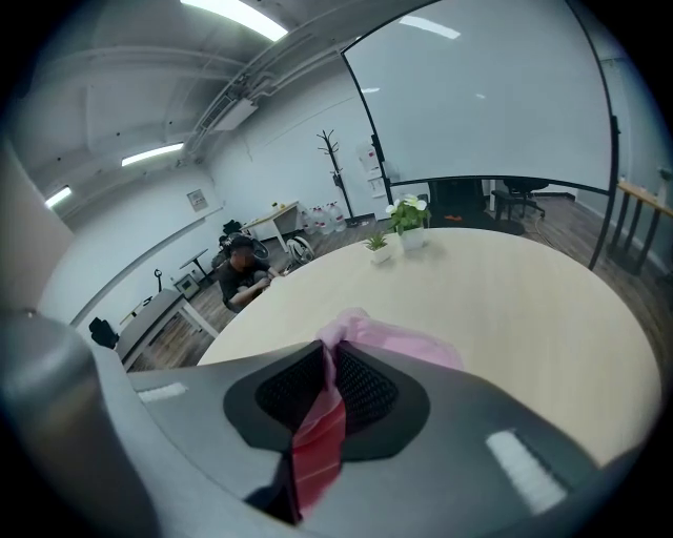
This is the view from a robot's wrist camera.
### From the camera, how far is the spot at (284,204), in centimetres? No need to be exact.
333 cm

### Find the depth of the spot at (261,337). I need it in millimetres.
333 mm

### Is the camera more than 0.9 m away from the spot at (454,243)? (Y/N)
N

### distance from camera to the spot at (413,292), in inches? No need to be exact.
12 in

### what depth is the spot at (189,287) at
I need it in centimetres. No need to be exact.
285 cm

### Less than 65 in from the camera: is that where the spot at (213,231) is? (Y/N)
N

